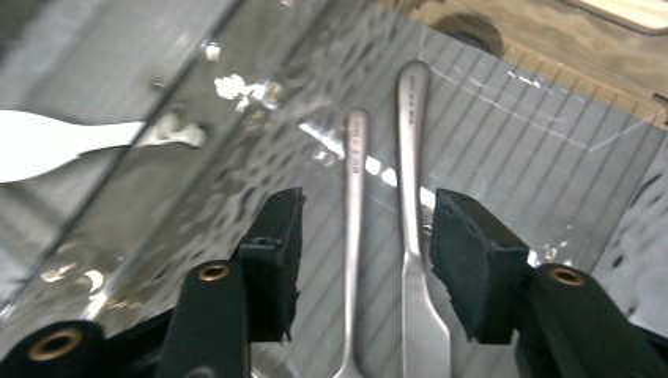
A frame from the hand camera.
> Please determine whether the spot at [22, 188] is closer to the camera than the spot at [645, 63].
no
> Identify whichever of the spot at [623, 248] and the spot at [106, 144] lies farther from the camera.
spot at [106, 144]
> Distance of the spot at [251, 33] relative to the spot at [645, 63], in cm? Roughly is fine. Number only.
21
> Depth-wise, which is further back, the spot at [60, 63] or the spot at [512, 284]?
spot at [60, 63]
